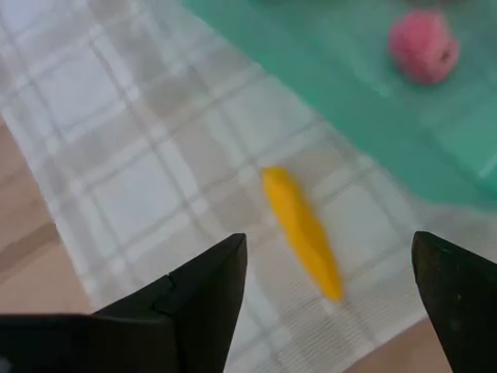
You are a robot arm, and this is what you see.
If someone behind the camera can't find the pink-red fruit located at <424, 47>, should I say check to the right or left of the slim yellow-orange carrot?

Right

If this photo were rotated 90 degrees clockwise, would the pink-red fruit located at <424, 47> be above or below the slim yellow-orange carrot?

Below

